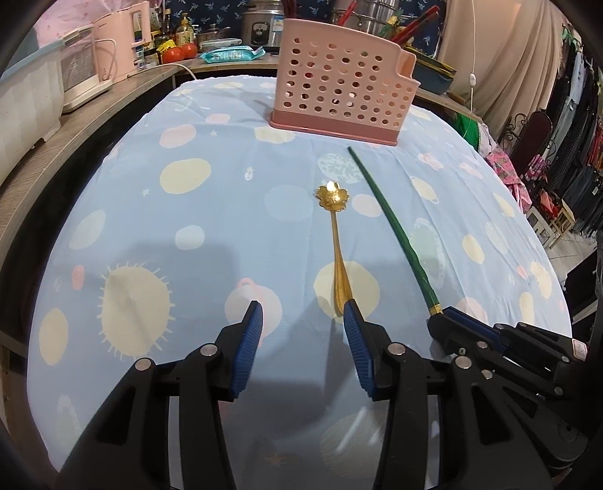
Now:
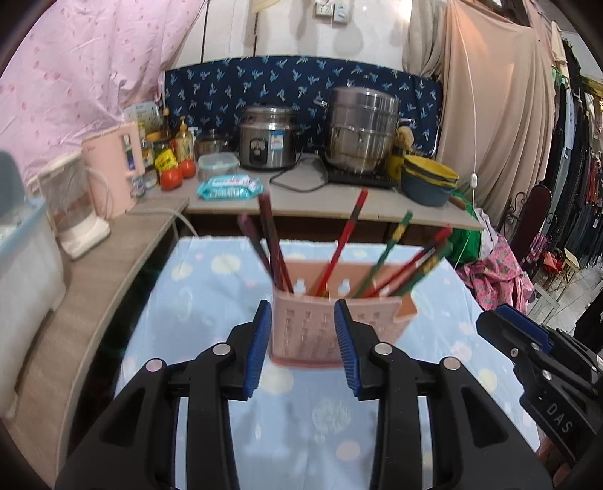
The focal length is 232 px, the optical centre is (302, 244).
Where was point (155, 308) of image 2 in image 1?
[152, 113]
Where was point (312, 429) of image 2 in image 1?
[318, 176]
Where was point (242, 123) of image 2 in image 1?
[245, 11]
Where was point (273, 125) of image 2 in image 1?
[276, 11]
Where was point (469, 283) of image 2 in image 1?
hidden
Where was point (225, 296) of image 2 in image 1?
[226, 97]
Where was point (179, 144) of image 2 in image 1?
[180, 35]
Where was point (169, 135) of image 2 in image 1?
[170, 30]
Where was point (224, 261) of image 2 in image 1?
[226, 84]
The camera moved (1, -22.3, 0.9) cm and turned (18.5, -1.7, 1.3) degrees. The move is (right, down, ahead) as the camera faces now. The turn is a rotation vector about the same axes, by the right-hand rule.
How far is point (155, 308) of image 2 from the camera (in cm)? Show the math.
In image 1: (152, 113)
Lens distortion: too large to triangulate
Depth by eye ~ 33.5 cm
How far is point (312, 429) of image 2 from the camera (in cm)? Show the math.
In image 1: (318, 176)
Lens distortion: too large to triangulate
Depth by eye ~ 22.0 cm
